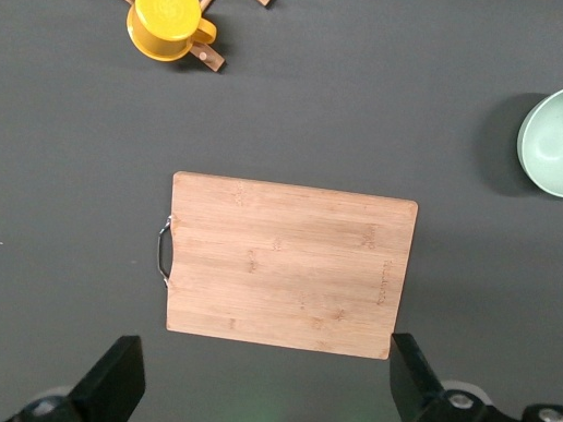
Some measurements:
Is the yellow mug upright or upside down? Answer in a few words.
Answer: Upside down
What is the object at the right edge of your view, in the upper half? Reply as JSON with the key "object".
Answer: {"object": "pale green bowl"}
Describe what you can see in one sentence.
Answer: A wooden cutting board with a metal handle lies on a dark grey surface, with a yellow mug on a wooden rack at the top, a pale green bowl at the right edge, and two black gripper fingers at the bottom.
What's the camera's distance to the spot at [360, 38] in centimetres? Digits only.
Answer: 52.0
Of the spot at [429, 404] and the wooden cutting board at [289, 278], which sits deeper in the scene?
Answer: wooden cutting board at [289, 278]
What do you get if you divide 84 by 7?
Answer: Dividing 84 by 7 gives 12.
Let me know how far beyond the spot at [494, 416] the spot at [279, 390] sits along the viewing direction. Use centimetres. Digits only.
Answer: 54.8
From the camera, how far is the spot at [294, 51] in centimetres? Digits only.
Answer: 53.1
